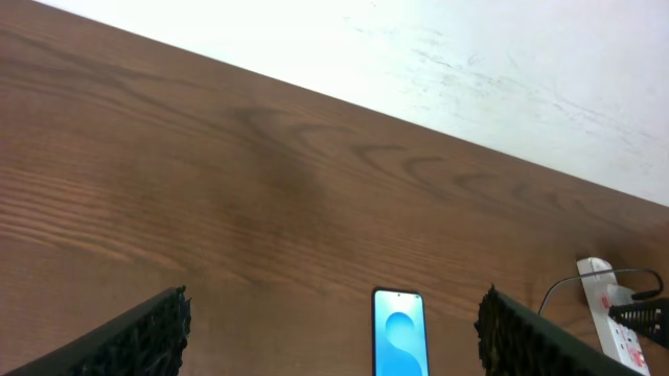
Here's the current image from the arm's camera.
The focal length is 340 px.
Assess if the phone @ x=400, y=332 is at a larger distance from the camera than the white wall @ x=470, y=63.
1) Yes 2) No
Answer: 2
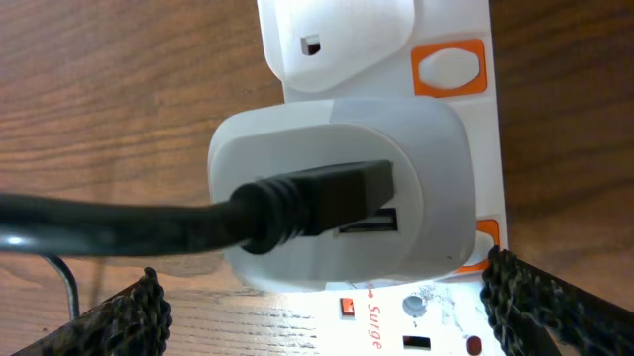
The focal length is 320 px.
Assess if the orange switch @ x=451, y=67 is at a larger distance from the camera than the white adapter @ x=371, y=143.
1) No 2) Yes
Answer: 2
